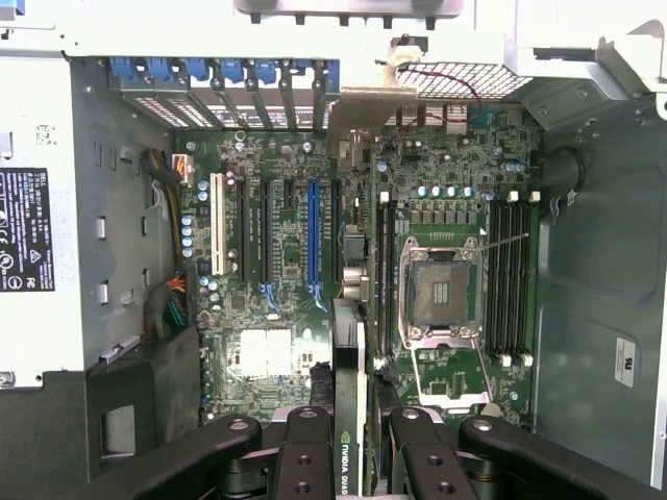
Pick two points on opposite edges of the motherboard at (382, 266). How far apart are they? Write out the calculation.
True size ~ 30.5 cm
Edge pixels: (196, 266), (534, 266)
Apparent size = 534 - 196 = 338 px
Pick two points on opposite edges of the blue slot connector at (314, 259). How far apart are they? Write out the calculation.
True size ~ 11.1 cm
Edge pixels: (310, 179), (317, 305)
Apparent size = sqrt((317 - 310)**2 + (305 - 179)**2) = 126 px
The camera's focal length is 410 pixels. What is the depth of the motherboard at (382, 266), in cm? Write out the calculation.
Distance from the camera = focal length * true size / apparent size = 410 * 30.5 / 338 = 37.0 cm
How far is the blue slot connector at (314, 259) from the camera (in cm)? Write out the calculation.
Distance from the camera = focal length * true size / apparent size = 410 * 11.1 / 126 = 36.1 cm
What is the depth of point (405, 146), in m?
0.359
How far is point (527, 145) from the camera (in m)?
0.368
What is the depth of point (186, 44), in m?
0.204
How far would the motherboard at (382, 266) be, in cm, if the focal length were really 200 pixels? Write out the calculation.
Distance from the camera = focal length * true size / apparent size = 200 * 30.5 / 338 = 18.0 cm
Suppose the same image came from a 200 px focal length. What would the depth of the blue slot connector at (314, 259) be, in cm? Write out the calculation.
Distance from the camera = focal length * true size / apparent size = 200 * 11.1 / 126 = 17.6 cm
